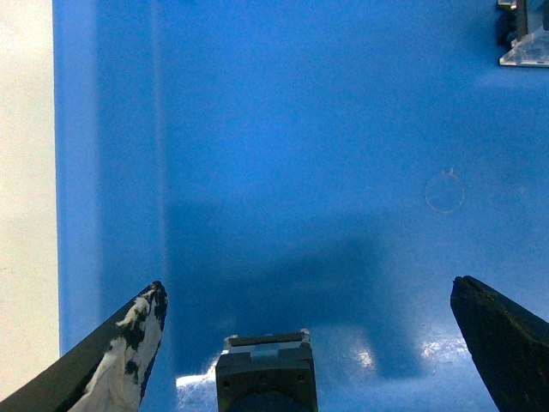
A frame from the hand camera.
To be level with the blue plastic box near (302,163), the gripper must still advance 6 cm.
